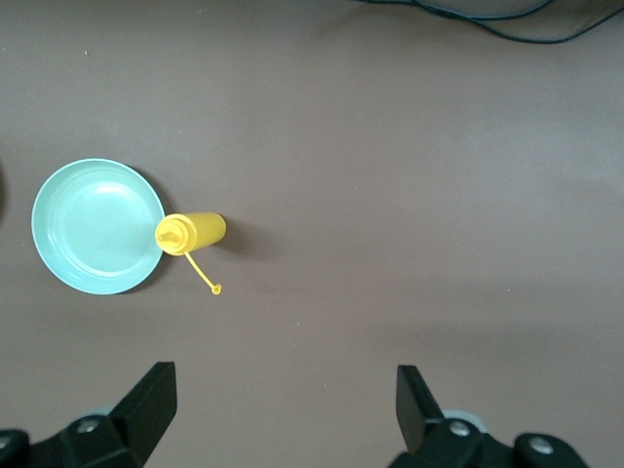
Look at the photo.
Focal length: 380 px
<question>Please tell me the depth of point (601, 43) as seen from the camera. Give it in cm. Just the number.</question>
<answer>52.8</answer>
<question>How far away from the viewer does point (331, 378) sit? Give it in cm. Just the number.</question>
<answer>58.5</answer>
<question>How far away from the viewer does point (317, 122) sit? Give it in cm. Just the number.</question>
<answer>54.7</answer>
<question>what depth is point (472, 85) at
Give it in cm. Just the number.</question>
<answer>53.7</answer>
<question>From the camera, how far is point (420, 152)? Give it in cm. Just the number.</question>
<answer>54.8</answer>
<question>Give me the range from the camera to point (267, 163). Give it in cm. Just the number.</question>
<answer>55.4</answer>
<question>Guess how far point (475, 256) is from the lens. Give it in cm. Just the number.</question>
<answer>56.2</answer>
